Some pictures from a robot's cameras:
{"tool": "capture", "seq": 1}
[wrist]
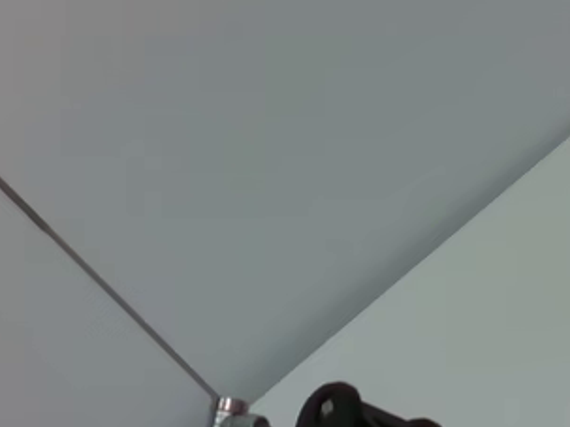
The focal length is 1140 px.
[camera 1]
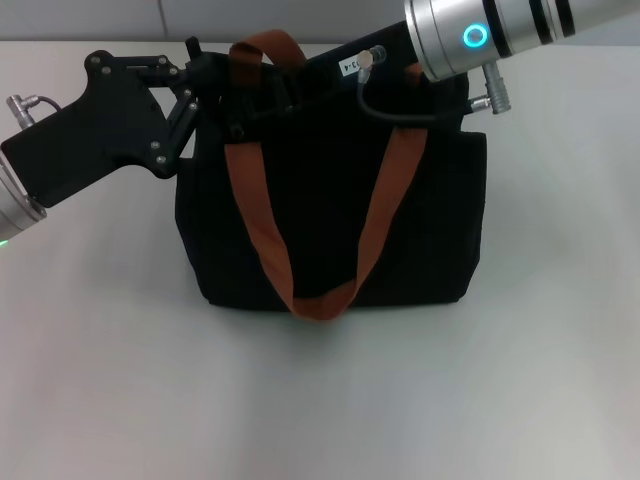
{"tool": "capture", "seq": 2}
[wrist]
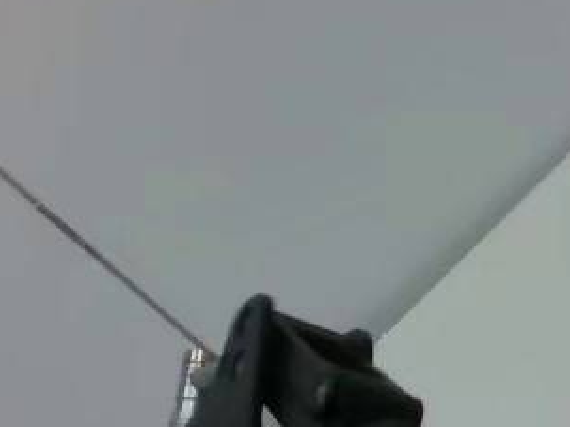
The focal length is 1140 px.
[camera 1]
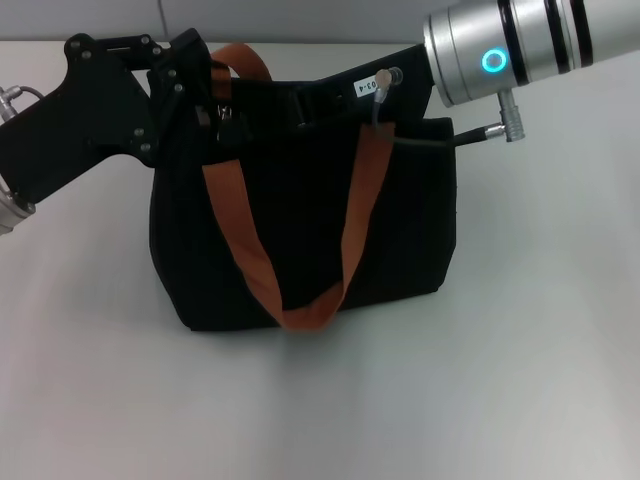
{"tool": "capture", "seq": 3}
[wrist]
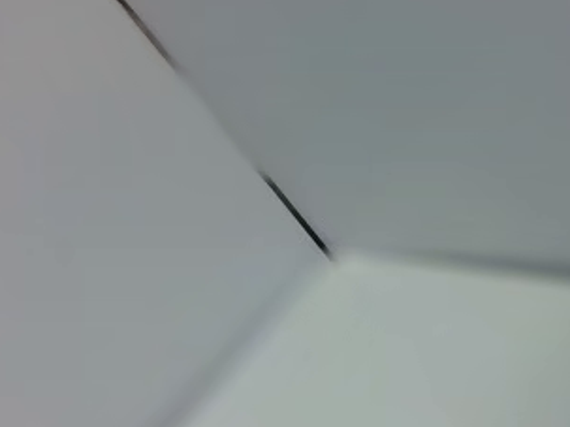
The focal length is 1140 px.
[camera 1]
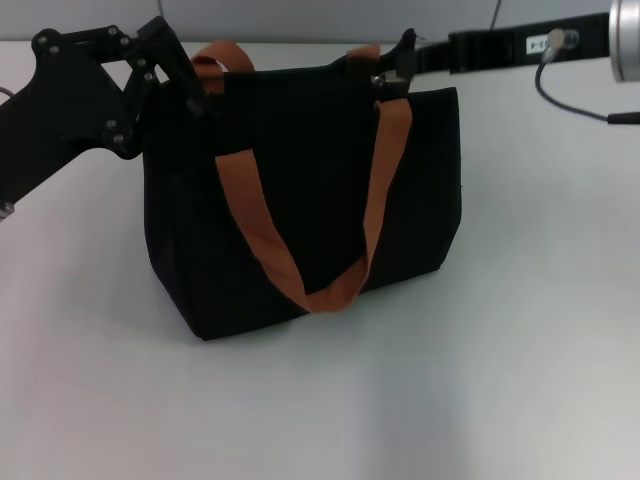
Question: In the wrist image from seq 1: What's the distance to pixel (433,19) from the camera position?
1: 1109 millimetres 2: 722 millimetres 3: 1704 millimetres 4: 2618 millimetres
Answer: 2

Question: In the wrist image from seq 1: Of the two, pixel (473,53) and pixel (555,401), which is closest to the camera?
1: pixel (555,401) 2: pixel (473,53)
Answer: 1

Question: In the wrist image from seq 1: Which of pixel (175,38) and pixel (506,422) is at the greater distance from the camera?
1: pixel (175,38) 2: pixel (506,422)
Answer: 1

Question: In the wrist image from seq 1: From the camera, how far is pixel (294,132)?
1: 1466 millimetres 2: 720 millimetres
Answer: 2

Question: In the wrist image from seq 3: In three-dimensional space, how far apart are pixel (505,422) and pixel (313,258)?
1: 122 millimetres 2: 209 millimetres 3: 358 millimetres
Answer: 3

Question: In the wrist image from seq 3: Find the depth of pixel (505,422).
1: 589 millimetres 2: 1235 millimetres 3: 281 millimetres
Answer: 1

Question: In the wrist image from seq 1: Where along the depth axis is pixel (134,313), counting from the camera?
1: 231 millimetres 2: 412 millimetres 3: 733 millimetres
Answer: 3

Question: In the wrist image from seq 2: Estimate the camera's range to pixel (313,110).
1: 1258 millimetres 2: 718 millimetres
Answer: 2

